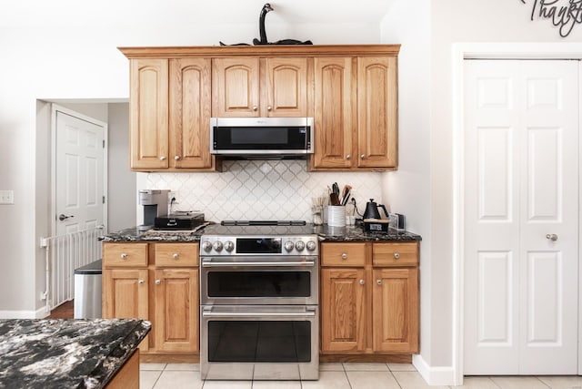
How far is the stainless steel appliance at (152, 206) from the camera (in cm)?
284.8
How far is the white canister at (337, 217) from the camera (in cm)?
285.2
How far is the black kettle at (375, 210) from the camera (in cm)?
277.1
